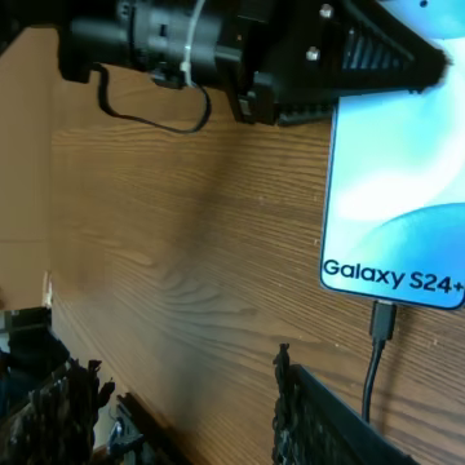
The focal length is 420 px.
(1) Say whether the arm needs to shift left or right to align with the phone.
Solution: right
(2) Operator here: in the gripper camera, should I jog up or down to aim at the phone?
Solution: up
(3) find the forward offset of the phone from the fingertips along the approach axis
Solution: 153 mm
